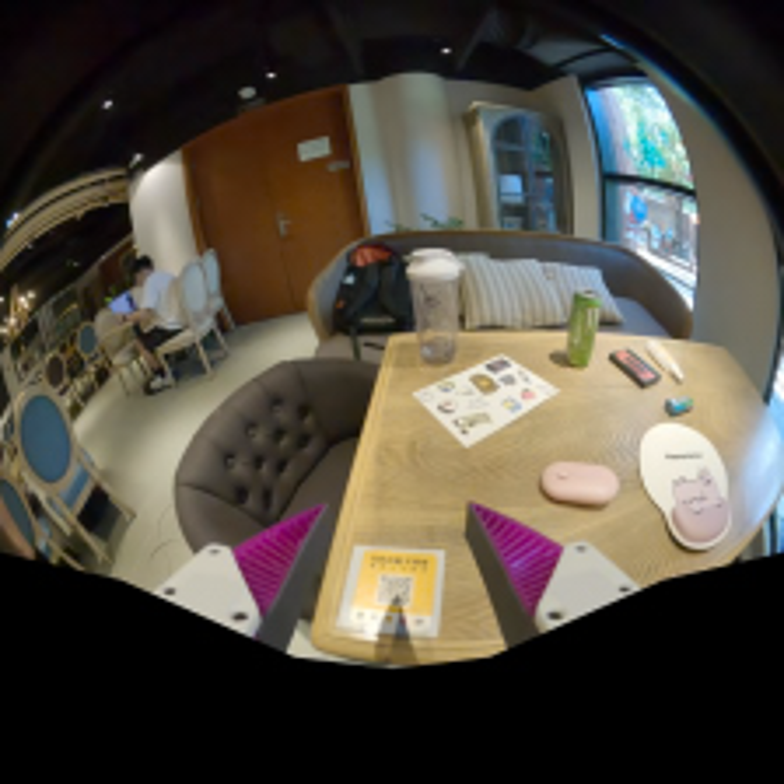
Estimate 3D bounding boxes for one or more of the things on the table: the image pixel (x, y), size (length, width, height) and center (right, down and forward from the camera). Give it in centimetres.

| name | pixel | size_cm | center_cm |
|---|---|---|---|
| pink oval case | [561, 481] | [10.9, 5.2, 2.2] | [23.6, 11.9, 31.6] |

